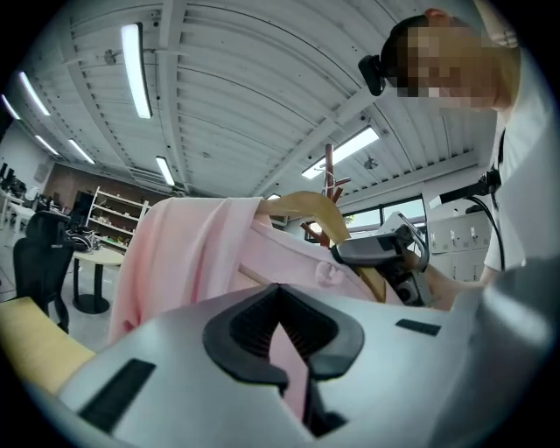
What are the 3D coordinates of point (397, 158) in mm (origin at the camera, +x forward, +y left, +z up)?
(1668, -1953, 1064)

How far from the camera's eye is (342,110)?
1.111 meters

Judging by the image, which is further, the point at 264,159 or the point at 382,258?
the point at 264,159

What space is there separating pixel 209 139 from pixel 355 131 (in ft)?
7.346

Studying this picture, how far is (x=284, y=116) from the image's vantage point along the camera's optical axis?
1.417m

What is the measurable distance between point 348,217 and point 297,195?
371.9 cm

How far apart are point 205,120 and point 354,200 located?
3.395 m

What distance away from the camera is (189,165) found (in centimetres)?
257.9

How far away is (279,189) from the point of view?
132.49 inches

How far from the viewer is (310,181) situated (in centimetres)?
281.9

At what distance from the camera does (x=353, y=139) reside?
1212 mm

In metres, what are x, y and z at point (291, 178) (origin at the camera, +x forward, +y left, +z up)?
(2.828, -0.243, 0.955)

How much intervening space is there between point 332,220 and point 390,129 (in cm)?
212.2

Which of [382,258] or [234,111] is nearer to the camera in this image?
[382,258]

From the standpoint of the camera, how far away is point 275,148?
200.7 centimetres

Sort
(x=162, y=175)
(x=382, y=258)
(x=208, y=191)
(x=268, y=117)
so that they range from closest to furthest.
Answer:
(x=382, y=258) < (x=268, y=117) < (x=162, y=175) < (x=208, y=191)

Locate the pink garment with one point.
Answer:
[197, 255]

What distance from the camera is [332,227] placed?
0.542 ft
